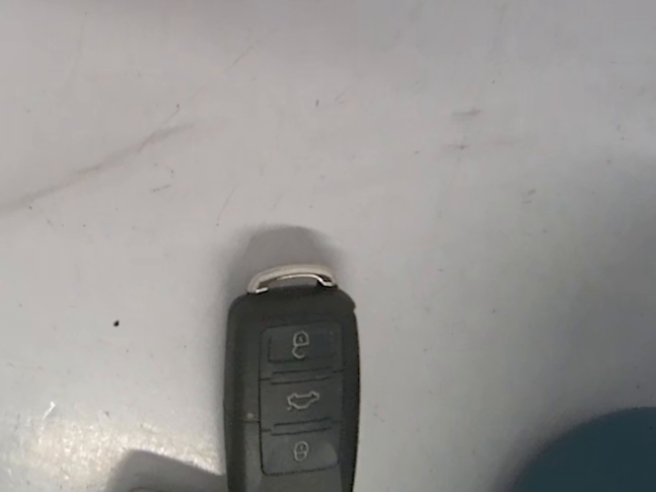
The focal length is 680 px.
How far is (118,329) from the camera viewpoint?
0.557 feet

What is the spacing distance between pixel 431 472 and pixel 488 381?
3.0 centimetres

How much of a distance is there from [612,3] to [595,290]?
70 millimetres

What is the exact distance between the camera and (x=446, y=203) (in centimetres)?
19.2

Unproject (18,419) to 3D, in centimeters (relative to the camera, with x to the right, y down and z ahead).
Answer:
(-8.1, 4.4, 16.6)

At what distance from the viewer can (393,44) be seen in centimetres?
17.5

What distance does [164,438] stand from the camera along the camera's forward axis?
0.602ft

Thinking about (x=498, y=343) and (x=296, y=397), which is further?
(x=498, y=343)

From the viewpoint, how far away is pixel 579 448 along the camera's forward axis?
0.223 metres

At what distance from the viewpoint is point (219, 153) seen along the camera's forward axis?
0.167 metres

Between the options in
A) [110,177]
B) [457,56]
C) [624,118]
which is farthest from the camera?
[624,118]

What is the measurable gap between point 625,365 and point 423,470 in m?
0.062

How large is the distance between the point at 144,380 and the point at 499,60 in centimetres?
11.6

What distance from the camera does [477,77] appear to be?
184mm

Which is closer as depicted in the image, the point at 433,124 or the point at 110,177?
the point at 110,177

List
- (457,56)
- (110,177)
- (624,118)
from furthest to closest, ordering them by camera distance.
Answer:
(624,118) → (457,56) → (110,177)

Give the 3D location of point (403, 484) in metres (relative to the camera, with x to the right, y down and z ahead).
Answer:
(0.019, 0.065, 0.214)

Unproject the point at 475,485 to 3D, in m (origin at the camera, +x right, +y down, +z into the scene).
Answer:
(0.039, 0.065, 0.222)

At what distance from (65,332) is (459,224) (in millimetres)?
105

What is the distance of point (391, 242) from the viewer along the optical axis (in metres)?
0.190

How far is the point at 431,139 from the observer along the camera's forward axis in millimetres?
185

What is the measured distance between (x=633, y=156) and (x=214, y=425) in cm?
12.6

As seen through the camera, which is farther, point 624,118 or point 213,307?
point 624,118
